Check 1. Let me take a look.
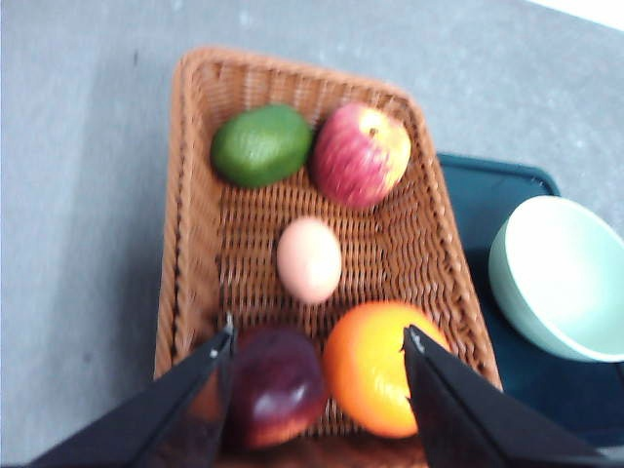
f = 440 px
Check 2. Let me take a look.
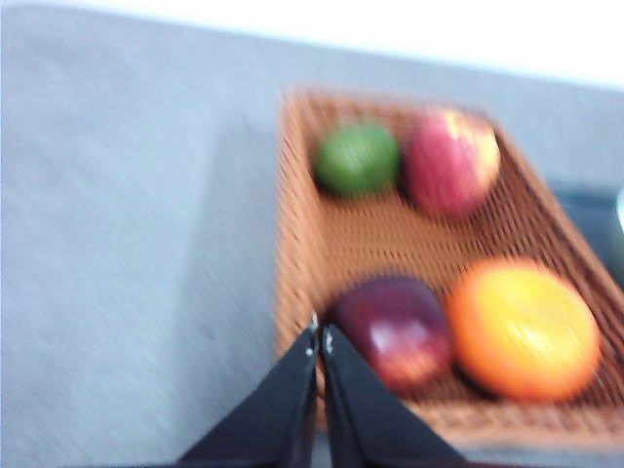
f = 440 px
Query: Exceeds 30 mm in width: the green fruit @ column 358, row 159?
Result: yes
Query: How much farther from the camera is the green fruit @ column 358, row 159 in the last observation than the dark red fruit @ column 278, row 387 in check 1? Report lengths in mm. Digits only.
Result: 111
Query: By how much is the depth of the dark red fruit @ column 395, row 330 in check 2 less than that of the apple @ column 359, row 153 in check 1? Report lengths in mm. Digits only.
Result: 103
